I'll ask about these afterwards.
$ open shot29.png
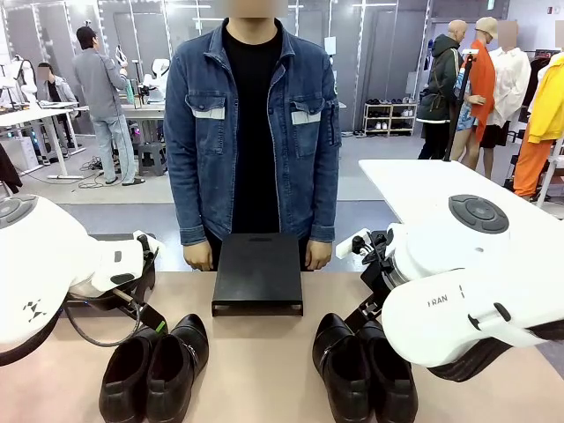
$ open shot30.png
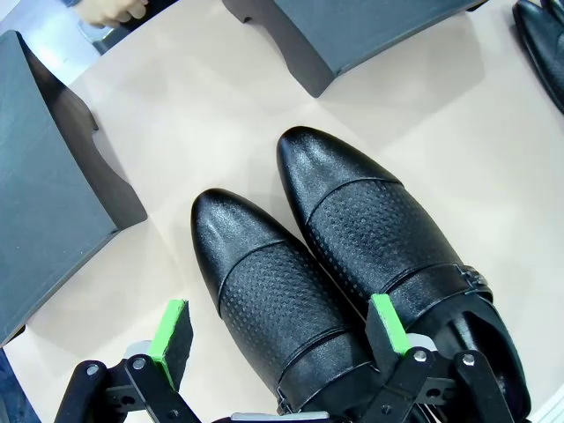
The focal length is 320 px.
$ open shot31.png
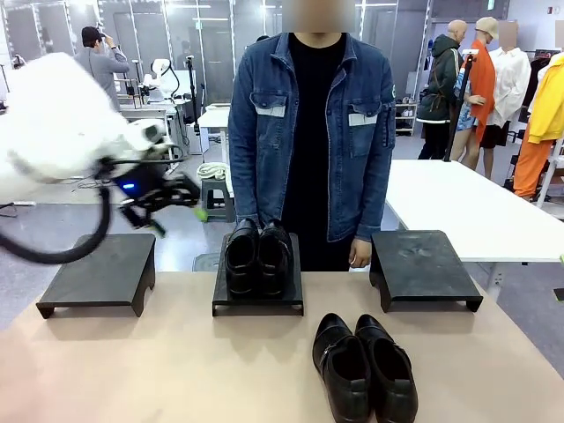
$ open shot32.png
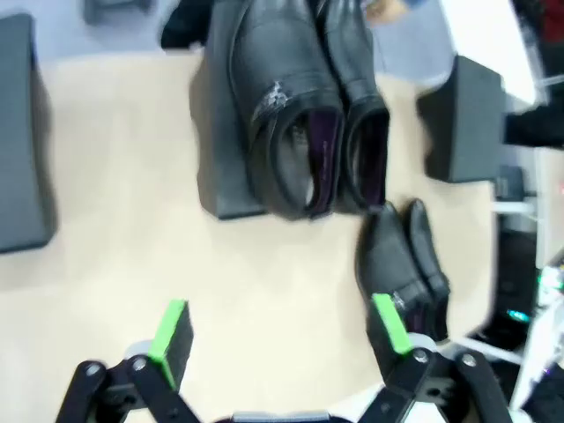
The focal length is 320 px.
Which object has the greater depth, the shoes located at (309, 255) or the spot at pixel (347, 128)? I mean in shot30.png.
The spot at pixel (347, 128).
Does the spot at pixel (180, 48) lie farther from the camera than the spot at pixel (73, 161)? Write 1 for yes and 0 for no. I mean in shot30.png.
1
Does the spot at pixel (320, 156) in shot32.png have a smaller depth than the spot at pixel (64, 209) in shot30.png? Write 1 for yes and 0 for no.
0
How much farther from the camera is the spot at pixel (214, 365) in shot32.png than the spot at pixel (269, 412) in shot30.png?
16.8 centimetres.
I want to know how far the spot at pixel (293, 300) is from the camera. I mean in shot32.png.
~46.1 centimetres.
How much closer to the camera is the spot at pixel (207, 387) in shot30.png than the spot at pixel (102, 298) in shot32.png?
9.5 centimetres.
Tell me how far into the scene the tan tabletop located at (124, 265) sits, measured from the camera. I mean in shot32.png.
~35.8 centimetres.
